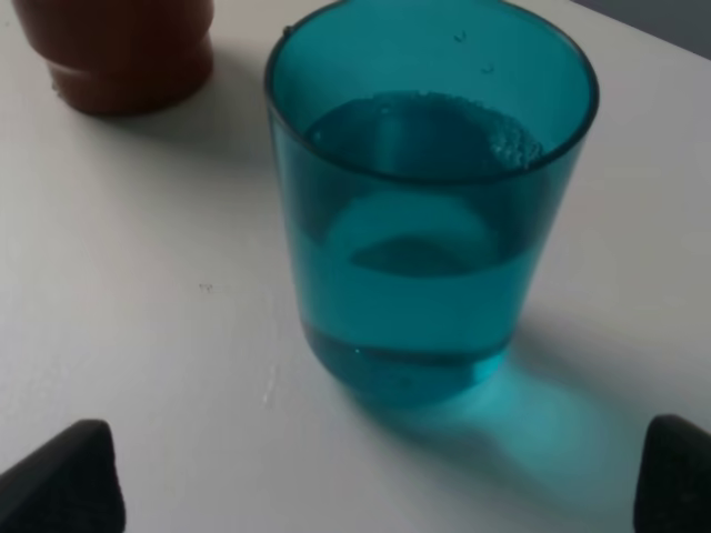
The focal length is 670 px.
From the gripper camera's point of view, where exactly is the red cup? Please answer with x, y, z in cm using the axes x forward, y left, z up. 27.0, 9.3, 8.4
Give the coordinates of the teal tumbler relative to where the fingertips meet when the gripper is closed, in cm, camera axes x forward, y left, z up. 2.7, -0.7, 3.1
